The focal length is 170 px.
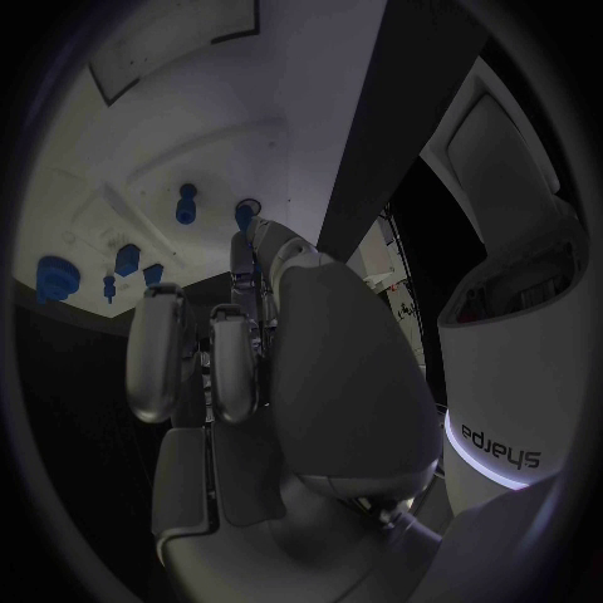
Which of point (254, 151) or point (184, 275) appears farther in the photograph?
point (184, 275)

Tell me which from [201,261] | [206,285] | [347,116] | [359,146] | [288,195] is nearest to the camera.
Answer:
[347,116]

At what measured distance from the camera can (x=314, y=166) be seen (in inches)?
4.58

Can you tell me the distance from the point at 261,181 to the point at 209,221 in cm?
5.4

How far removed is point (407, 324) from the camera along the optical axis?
7.890 ft

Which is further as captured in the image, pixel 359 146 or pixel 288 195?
pixel 288 195

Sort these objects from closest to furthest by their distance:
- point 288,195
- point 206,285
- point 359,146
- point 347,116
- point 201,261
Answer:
1. point 347,116
2. point 359,146
3. point 288,195
4. point 201,261
5. point 206,285

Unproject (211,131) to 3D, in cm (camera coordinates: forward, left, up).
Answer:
(6.9, 4.8, 7.7)

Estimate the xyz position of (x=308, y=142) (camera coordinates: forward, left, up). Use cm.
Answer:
(9.6, -0.8, 8.7)

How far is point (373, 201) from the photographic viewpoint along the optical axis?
7.06 inches

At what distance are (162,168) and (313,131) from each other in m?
0.098

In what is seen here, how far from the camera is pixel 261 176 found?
0.107 m

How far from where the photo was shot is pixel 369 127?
3.64 inches

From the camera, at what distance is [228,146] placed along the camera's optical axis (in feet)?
0.259

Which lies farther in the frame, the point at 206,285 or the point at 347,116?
the point at 206,285

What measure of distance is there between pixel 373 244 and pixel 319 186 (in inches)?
57.92

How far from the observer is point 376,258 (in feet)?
4.524

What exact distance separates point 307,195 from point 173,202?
11.1 centimetres

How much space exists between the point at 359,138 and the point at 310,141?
4.0 cm

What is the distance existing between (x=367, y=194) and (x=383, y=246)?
4.890 feet

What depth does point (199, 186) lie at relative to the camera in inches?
3.67

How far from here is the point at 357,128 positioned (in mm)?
93

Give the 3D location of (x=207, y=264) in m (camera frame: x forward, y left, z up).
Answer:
(0.186, 0.108, 0.036)
